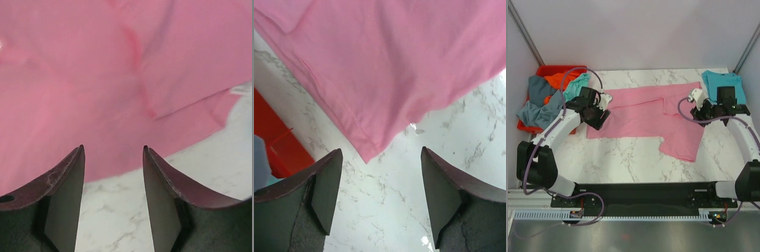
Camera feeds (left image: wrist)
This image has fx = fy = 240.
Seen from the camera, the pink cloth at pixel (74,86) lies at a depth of 281 mm.
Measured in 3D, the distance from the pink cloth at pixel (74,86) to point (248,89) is 235 mm.
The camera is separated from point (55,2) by 267 mm.
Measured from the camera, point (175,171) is 110 mm away.
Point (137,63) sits 295 mm from the camera.
